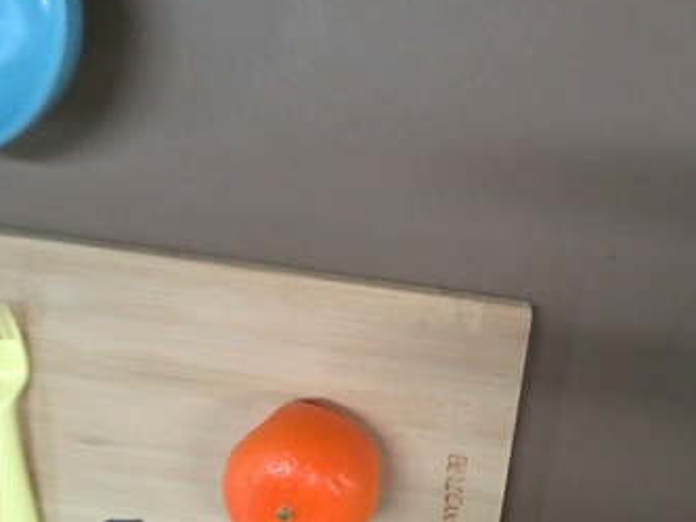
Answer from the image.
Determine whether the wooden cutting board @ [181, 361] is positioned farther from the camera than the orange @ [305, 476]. yes
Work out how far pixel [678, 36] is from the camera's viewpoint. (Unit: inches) ~14.6 in
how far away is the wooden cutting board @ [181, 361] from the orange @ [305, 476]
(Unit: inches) ~3.9 in
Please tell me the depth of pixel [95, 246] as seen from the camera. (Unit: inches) ~17.0 in
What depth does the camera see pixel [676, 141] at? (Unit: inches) ~15.0 in
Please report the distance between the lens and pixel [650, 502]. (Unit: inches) ~16.7 in
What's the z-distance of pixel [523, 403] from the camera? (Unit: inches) ~16.7 in
